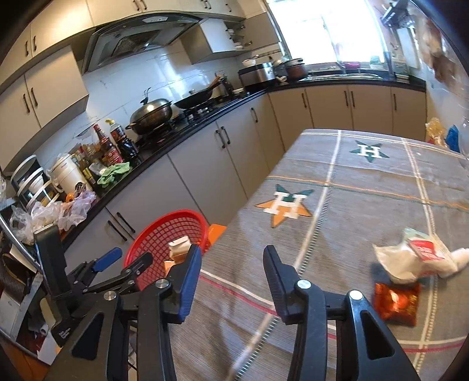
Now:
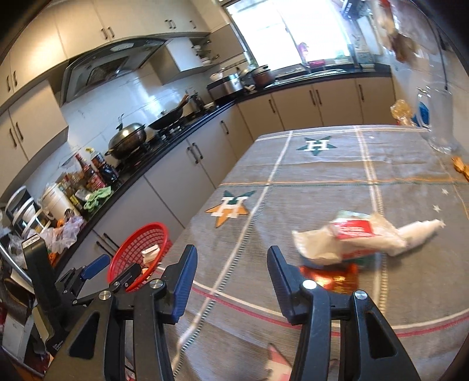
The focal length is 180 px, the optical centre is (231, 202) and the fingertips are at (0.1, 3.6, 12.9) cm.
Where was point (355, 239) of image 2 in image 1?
[431, 261]
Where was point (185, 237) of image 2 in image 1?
[233, 235]
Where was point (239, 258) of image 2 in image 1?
[306, 269]
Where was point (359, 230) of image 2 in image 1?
[429, 251]
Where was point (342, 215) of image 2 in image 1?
[408, 232]
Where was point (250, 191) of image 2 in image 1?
[308, 190]
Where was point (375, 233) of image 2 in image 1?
[438, 256]
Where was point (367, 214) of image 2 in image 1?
[427, 235]
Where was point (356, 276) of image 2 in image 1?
[419, 295]
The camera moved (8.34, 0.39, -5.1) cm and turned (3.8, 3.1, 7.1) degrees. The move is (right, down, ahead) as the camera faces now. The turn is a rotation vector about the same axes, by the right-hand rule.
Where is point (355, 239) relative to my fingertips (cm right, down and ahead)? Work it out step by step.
Match in image 1: (431, 261)
Lens distortion: too large to triangulate
Depth ≈ 14.2 cm
Right of the camera ≈ 12.1 cm
Down from the camera ≈ 3.6 cm
From the fingertips = (right, down, depth) - fingertips = (12.1, 3.6, 14.2) - (0.1, 3.6, 12.9) = (12.0, 0.0, 1.3) cm
Is that point where the fingertips would close? no
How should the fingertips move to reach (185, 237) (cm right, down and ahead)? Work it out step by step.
Match in image 1: (233, 235)
Lens distortion: small
Without the rotation = (233, 235) rotated by (-3.8, -3.1, -7.1) degrees = (228, 248)
Disparity in x = 228 - 185 = 43 px
Pixels from centre = 228 - 231 = -3 px
Depth = (focal length · move right - pixels from centre · move ahead) / disparity = (180 · 8.34 - (-3) · (-5.1)) / 43 = (1501.2 - 15.3) / 43 = 1485.9 / 43 = 34.6 cm
Right of the camera ≈ -9.2 cm
Down from the camera ≈ 6.9 cm
From the fingertips = (right, down, depth) - fingertips = (-9.2, 6.9, 34.6) - (0.1, 3.6, 12.9) = (-9.3, 3.3, 21.7) cm
Is that point where the fingertips would close? no
